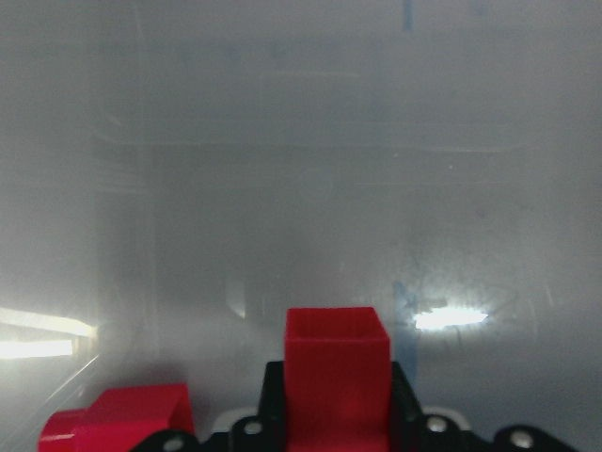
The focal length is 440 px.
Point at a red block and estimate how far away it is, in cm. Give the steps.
Pixel: (337, 355)
Edge pixels: (285, 379), (390, 379)
Size in pixels = 390 - 285 = 105 px
Physical size ≈ 3.1 cm
Distance from the camera = focal length × physical size / size in pixels = 440 × 3.1 / 105 = 13.0 cm
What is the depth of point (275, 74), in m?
0.211
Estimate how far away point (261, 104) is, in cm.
21.2
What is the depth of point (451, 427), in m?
0.112
